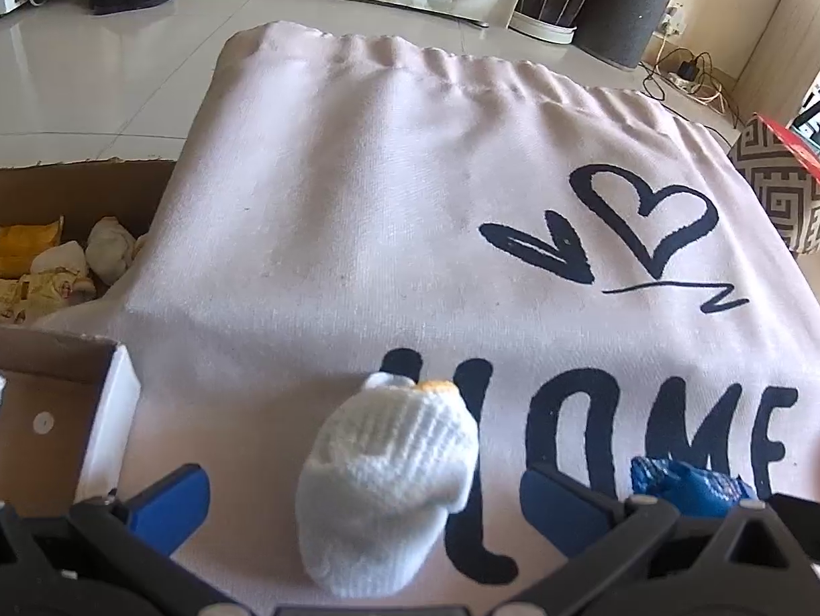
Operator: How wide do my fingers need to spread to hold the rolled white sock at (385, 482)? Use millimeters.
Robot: Something like 50 millimeters.
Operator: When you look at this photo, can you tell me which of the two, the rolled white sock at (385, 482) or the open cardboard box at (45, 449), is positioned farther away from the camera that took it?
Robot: I'd go with the open cardboard box.
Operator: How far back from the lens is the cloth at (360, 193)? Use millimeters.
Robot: 224 millimeters from the camera.
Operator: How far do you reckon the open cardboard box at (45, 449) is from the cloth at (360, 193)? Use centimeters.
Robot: That's roughly 17.7 centimeters.
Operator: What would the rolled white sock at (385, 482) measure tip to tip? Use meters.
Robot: Maybe 0.080 meters.
